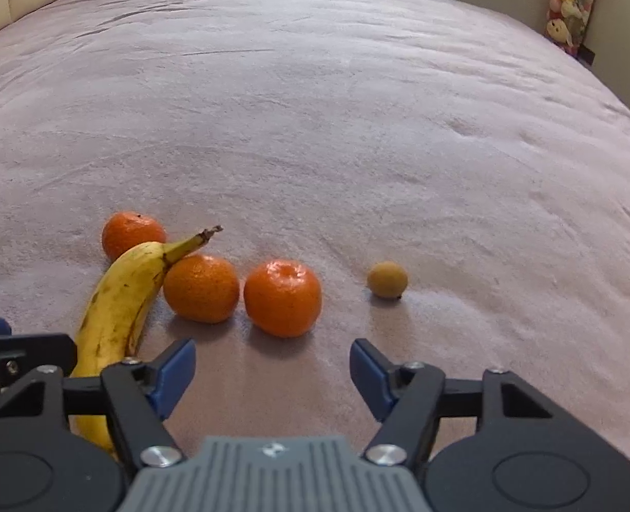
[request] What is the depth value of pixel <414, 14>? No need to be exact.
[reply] About 32 in.
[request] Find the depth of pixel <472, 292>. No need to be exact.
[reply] Roughly 10 in.
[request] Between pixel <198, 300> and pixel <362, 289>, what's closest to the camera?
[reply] I'd say pixel <198, 300>.
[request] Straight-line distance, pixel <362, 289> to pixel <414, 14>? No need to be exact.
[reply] Looks like 35 in.
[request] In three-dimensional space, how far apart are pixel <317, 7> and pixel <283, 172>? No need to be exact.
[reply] Best guess: 27 in.
